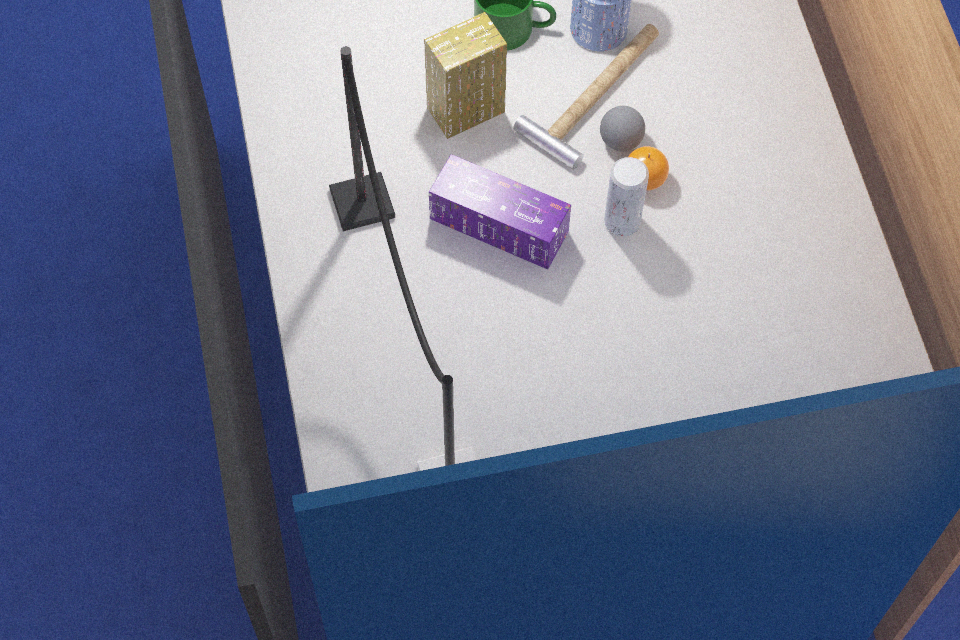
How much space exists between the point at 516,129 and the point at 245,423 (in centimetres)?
60.2

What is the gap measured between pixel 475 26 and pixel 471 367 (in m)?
0.484

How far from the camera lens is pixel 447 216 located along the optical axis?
2.432 meters

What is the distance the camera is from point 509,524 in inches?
81.20

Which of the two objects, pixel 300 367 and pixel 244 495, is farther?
pixel 300 367

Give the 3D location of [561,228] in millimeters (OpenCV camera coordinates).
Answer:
(114, -128, 2392)

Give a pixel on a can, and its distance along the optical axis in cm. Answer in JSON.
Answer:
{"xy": [626, 196], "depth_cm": 235.2}

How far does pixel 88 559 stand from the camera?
3145mm

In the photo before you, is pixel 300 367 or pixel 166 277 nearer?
pixel 300 367

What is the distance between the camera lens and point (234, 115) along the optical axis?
3597 mm

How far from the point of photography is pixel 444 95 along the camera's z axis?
2.436 meters

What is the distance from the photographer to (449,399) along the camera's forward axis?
2044 mm

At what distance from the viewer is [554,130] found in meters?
2.505

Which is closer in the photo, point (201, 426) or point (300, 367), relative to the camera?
point (300, 367)

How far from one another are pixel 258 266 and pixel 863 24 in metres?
1.379

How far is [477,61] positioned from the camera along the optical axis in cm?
239.6

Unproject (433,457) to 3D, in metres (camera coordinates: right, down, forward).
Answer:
(-0.062, 0.184, 2.279)

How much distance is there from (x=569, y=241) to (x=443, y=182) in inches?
7.96
